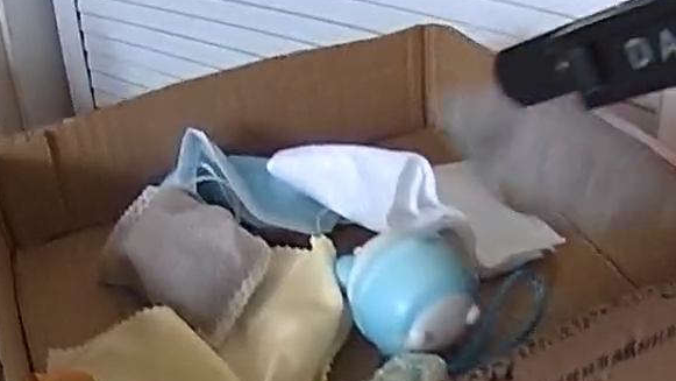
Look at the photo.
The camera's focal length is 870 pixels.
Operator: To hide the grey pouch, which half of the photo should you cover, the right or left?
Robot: left
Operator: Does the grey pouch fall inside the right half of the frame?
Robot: no
